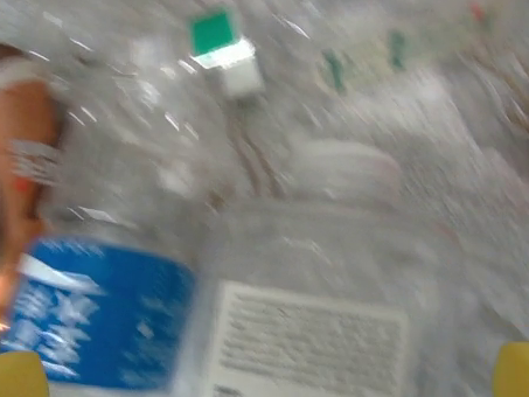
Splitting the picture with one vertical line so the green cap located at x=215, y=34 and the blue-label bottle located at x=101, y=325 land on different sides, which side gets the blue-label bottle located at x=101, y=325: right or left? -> left
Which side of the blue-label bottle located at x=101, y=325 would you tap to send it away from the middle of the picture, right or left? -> right
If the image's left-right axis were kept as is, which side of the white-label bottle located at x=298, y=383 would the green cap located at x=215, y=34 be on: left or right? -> left
